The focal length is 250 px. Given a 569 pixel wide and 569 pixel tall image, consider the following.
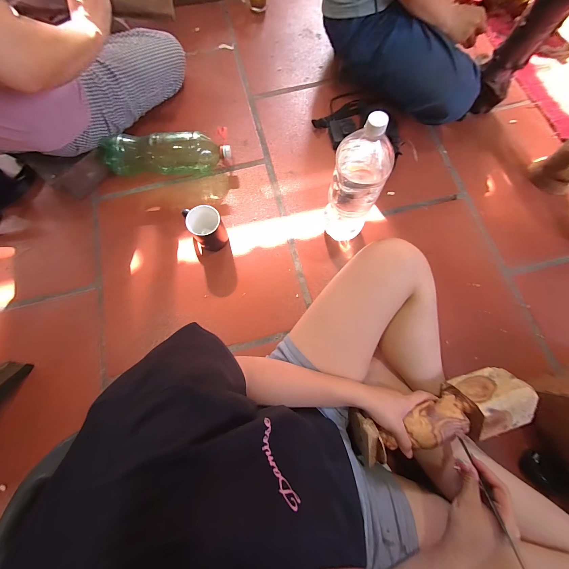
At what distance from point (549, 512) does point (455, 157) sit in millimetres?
835

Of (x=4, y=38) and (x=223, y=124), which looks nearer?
(x=4, y=38)

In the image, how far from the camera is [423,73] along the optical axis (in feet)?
2.108

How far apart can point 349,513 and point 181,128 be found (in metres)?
1.014

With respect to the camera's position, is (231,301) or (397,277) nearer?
(397,277)

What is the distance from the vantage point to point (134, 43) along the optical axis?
694 millimetres

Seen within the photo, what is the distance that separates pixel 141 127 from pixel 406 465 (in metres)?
1.155

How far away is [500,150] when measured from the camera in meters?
0.755

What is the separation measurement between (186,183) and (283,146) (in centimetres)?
32.0

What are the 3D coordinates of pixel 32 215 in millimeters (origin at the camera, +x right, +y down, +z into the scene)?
(-729, -198, 725)

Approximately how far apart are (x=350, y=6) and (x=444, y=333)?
2.970 ft

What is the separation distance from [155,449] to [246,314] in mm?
499

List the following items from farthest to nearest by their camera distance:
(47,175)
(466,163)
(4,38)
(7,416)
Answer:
1. (466,163)
2. (47,175)
3. (7,416)
4. (4,38)

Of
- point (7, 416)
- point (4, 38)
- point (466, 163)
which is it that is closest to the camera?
point (4, 38)

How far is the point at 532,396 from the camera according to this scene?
43.9 centimetres

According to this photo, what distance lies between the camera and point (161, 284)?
651 millimetres

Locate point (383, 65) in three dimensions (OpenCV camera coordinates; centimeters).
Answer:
(27.2, -59.9, 68.6)

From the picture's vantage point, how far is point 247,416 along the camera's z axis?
218 mm

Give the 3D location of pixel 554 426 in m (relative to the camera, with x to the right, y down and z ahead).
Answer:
(0.545, 0.287, 0.505)

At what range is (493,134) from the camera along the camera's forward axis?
0.776 m

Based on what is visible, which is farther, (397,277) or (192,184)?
(192,184)

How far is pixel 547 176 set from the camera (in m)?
0.703

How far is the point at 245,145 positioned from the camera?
0.783m
